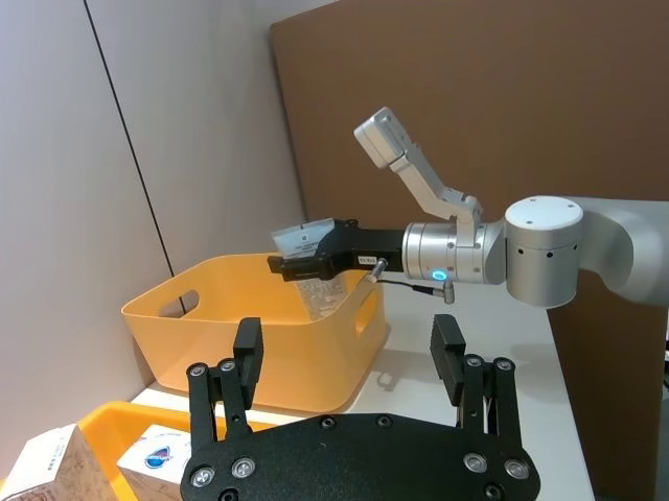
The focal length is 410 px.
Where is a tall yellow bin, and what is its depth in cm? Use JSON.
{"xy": [317, 362], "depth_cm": 40.4}
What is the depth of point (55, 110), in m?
0.45
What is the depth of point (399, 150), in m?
0.34
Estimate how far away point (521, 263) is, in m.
0.34
